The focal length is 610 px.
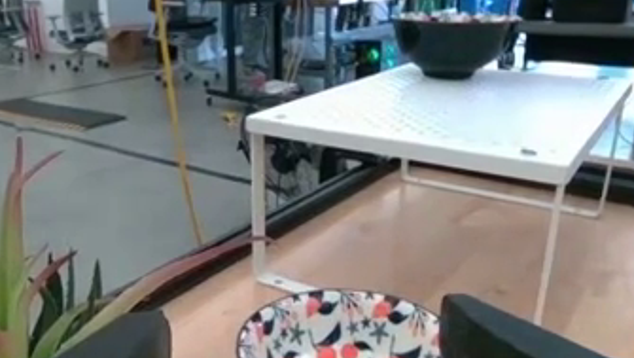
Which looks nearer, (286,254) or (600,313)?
(600,313)

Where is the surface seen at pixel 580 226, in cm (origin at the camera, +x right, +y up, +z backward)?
(25.3, -4.7, -62.6)

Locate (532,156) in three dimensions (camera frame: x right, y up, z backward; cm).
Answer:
(12.1, 1.2, -36.7)

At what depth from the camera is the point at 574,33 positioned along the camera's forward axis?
1099 mm

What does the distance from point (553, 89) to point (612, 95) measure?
4.5cm

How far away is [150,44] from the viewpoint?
201.68 inches

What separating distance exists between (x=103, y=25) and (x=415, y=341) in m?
4.886

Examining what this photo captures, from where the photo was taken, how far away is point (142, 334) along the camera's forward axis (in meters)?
0.086

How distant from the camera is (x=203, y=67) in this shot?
16.728 feet

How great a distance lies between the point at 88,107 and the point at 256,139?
432.8cm

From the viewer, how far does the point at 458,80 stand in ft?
1.960

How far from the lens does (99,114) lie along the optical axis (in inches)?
169.07

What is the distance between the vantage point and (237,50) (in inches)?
184.89

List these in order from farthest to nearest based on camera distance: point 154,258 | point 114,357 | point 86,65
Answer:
point 86,65
point 154,258
point 114,357

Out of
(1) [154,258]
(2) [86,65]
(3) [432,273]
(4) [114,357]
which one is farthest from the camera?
(2) [86,65]

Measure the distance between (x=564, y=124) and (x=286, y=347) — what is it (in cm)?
24.7

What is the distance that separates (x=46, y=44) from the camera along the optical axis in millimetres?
4627

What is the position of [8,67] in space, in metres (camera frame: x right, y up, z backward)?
(-2.524, 0.919, -4.795)

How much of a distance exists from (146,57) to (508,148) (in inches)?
205.43

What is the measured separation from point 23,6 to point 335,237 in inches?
186.32

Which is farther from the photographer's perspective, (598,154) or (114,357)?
(598,154)

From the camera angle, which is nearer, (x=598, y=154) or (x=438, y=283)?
(x=438, y=283)

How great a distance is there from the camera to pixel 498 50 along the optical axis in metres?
0.587
